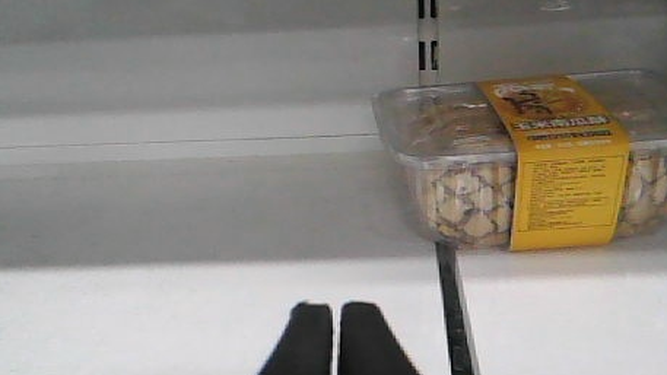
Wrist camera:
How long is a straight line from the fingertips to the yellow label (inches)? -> 15.6 in.
